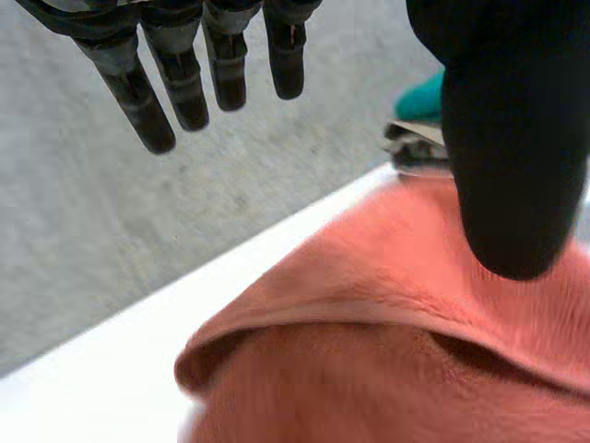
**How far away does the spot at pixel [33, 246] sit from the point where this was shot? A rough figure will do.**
503 millimeters, roughly.

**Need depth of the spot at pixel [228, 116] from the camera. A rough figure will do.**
Depth: 658 millimeters.

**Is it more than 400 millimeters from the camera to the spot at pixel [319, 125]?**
yes

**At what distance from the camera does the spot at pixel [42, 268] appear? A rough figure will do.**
I'd estimate 510 millimeters.

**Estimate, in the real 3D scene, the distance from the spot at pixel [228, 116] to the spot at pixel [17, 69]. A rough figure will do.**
Close to 307 millimeters.

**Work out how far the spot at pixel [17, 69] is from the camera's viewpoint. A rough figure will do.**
Close to 486 millimeters.

